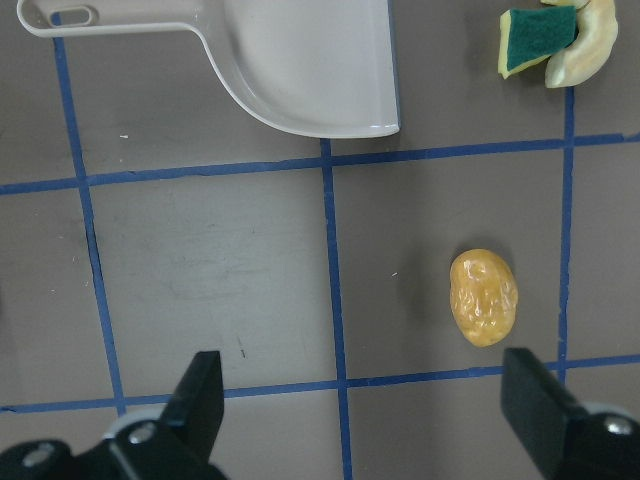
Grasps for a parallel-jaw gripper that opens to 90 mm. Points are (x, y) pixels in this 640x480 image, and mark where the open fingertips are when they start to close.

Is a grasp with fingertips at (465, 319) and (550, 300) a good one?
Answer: No

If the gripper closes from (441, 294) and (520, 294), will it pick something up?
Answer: Yes

